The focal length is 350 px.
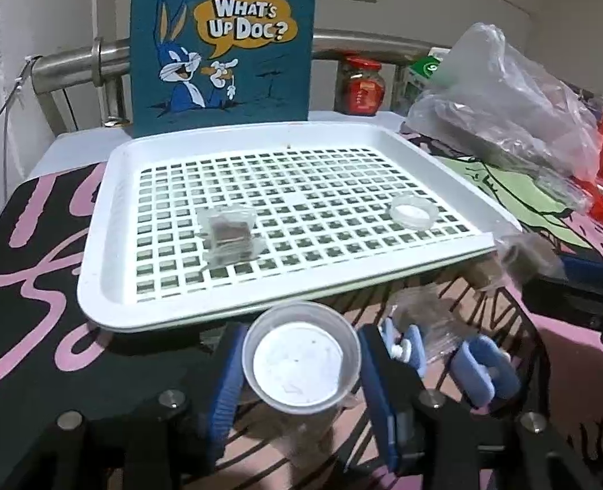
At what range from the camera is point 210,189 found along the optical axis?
300 mm

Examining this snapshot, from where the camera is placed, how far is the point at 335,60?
57.8 cm

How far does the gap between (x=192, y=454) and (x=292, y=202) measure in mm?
241

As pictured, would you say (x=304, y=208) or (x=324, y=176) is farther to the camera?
(x=324, y=176)

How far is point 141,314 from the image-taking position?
0.151 m

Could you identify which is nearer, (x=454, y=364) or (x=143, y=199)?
(x=454, y=364)

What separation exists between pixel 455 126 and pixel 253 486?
0.496m

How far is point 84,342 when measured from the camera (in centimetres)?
17.1

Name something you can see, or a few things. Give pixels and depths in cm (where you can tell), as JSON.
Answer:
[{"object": "round lidded cup", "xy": [302, 360], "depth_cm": 11.8}, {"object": "white grid tray", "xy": [147, 296]}, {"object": "blue cartoon tote bag", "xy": [221, 34], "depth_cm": 40.5}]

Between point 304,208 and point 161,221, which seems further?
point 304,208

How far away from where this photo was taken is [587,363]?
17.4 centimetres

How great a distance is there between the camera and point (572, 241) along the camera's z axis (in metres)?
0.299

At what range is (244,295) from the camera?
16.6 centimetres

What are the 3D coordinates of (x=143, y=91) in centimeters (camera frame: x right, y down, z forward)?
(-21.1, -20.3, 40.0)

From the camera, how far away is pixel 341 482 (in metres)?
0.127

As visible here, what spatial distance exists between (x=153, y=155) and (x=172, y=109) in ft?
0.442

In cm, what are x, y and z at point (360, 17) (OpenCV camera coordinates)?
(30.2, -116.1, 149.3)

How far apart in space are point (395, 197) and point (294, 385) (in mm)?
231
